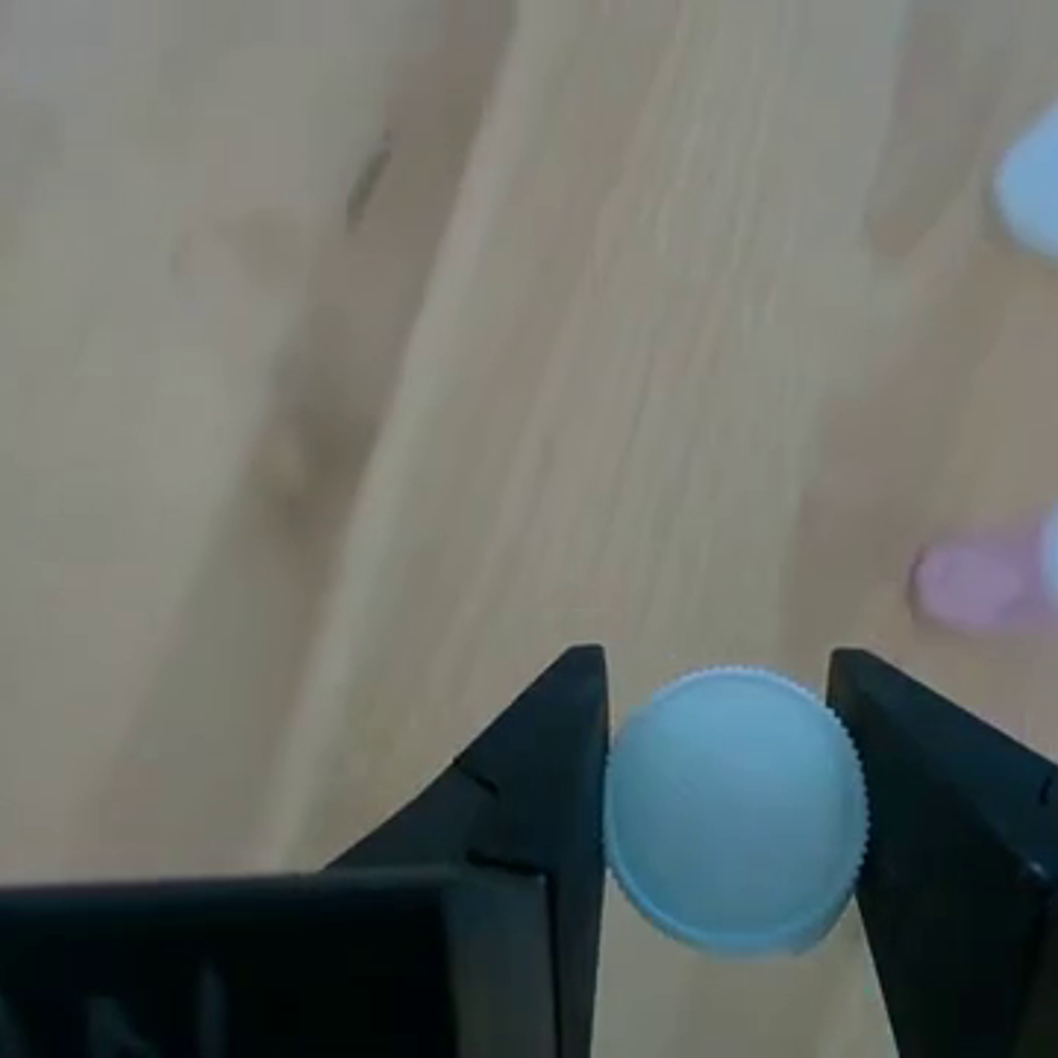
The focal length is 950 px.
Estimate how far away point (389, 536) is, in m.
0.200
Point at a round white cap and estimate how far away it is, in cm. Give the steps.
Pixel: (736, 812)
Endpoints: (734, 668), (734, 953)
Size in the image = 953 - 668 = 285 px
True size ≈ 2.7 cm
Depth = focal length × true size / size in the image = 950 × 2.7 / 285 = 9.0 cm
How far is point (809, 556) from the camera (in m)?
0.217
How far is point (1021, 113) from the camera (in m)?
0.245
